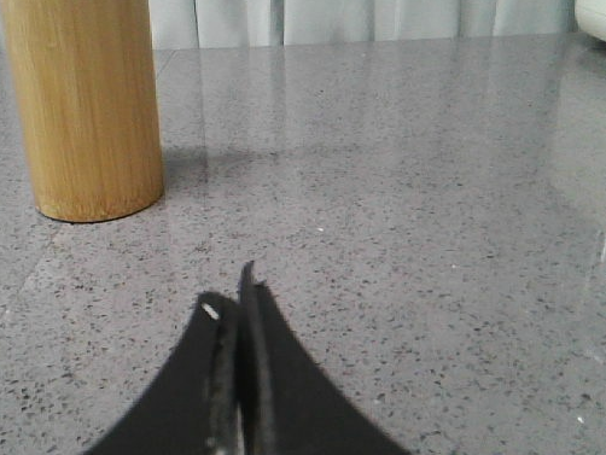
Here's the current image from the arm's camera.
Input: Would the hand remain short of the wooden cylinder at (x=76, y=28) following a 0.3 m forward move along its axis? Reply YES or NO.
Output: NO.
Input: Where do I need to move, side to side and up and down, to be pointing at the wooden cylinder? Tell me briefly.
Output: 0.079 m left and 0.033 m up, roughly.
